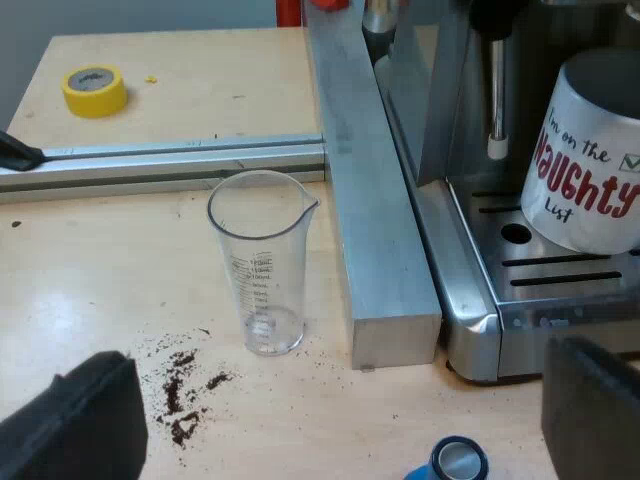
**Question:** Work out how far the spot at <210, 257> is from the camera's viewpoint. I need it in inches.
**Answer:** 17.5in, roughly.

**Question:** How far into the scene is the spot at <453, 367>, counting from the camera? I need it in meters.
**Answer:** Its depth is about 0.365m.

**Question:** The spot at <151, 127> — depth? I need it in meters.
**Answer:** Depth: 0.552m.

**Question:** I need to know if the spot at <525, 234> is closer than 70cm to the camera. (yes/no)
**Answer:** Yes.

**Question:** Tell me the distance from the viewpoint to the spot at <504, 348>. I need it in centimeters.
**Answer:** Depth: 34.3cm.

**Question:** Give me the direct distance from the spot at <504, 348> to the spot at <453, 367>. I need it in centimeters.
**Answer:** Roughly 3.6cm in a straight line.

